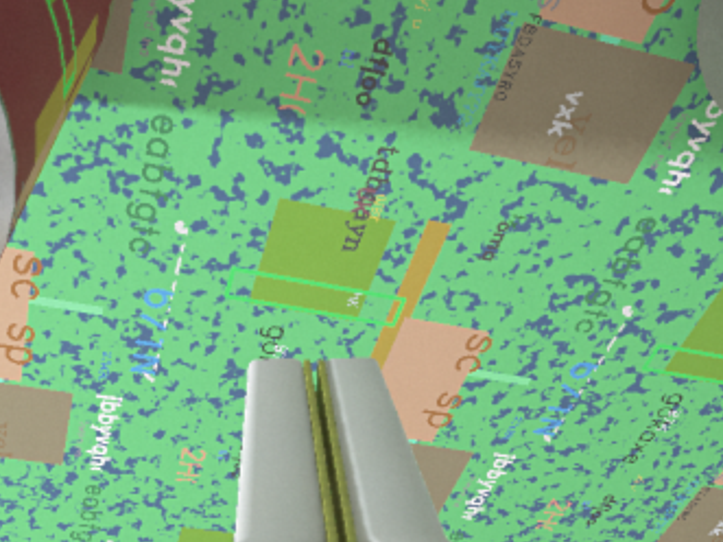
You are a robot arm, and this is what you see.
The surface at (75, 298) lies at a distance from the surface at (167, 175) of about 5 centimeters.
Looking through the camera, the surface at (164, 514) is about 29 centimeters away.
The distance of the surface at (164, 514) from the surface at (282, 116) is about 18 centimeters.
From the viewpoint of this photo, the surface at (409, 62) is 20 centimeters away.
The distance from the camera to the surface at (75, 298) is 22 centimeters.
As far as I can tell, the surface at (352, 51) is 20 centimeters from the camera.
From the lens, the surface at (282, 116) is about 21 centimeters away.
